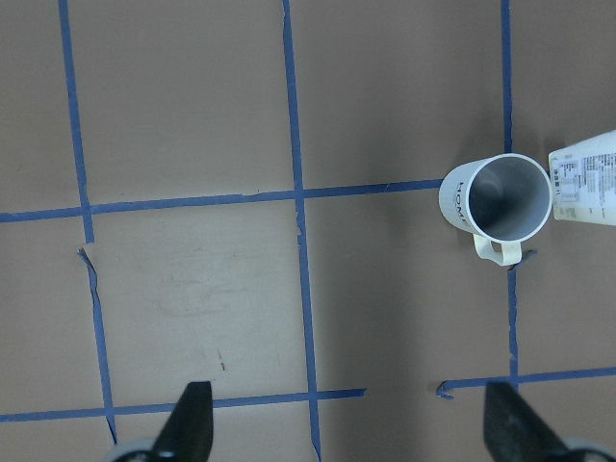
vertical offset, wrist-cam image, gripper line to the cup
Report lengths in m.
=> Up by 0.06 m
Right or left: which way to slide the gripper toward the cup?
=> Right
If the hand keeps moving straight where it points, how far until the fingertips are level with the cup in m?
=> Roughly 0.35 m
